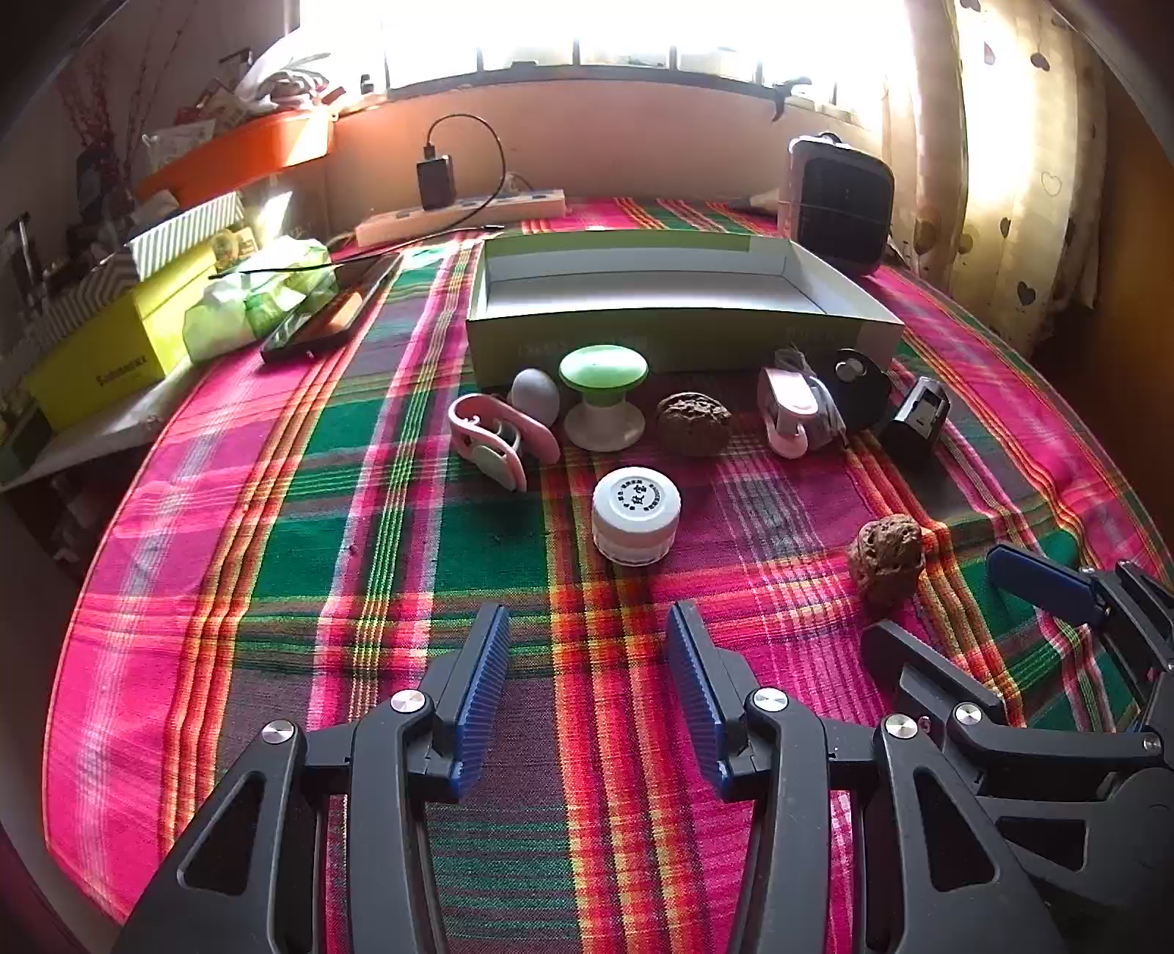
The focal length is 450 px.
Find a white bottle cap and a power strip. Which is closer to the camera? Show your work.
White bottle cap: at (637, 501), depth ≈ 13.5 cm
Power strip: at (548, 203), depth ≈ 43.7 cm
Comparison: 13.5 < 43.7
Answer: white bottle cap
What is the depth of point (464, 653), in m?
0.094
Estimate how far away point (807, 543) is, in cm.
14.7
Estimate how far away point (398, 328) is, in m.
0.261
